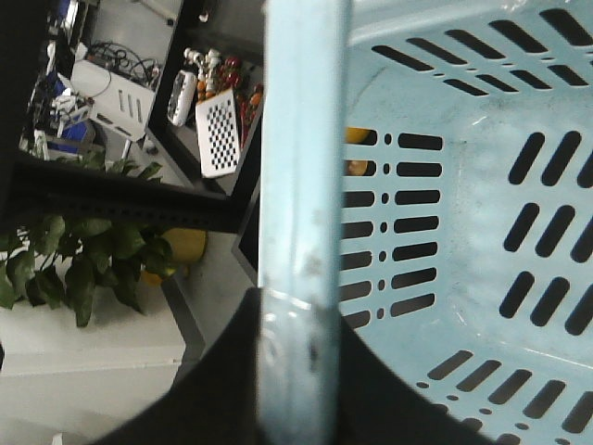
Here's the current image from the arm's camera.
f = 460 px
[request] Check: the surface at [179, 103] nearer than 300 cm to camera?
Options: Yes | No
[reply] Yes
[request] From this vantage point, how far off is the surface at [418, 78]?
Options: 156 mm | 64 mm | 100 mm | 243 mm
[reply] 243 mm
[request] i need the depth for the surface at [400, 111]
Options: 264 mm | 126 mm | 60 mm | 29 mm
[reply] 264 mm
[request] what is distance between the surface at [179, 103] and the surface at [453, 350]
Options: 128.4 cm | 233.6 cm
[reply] 128.4 cm
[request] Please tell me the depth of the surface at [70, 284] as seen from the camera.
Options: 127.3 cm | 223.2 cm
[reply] 223.2 cm
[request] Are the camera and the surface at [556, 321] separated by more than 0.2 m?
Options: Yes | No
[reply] Yes
